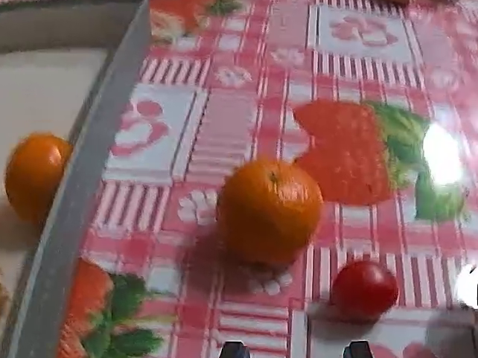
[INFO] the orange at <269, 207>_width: 3.6 cm.
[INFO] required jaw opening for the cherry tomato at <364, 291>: 2.2 cm.
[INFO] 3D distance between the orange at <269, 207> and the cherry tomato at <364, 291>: 4.3 cm.
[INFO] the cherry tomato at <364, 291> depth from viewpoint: 15.6 cm.
